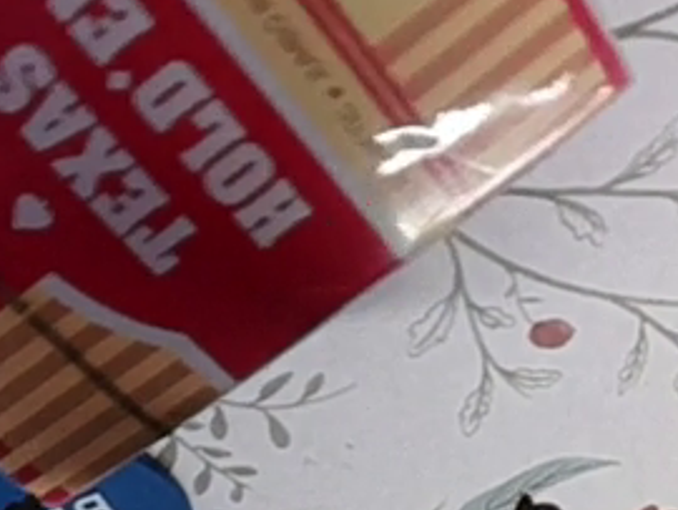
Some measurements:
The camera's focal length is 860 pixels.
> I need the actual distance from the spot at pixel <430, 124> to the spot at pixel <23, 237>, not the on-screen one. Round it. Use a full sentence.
The direct distance between the spot at pixel <430, 124> and the spot at pixel <23, 237> works out to 5 centimetres.
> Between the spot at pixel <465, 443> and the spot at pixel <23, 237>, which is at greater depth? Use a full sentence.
Between the spot at pixel <465, 443> and the spot at pixel <23, 237>, the one lying at greater depth is the spot at pixel <465, 443>.
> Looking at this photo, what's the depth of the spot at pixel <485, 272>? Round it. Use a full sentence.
The estimated depth of the spot at pixel <485, 272> from the camera is 13 centimetres.
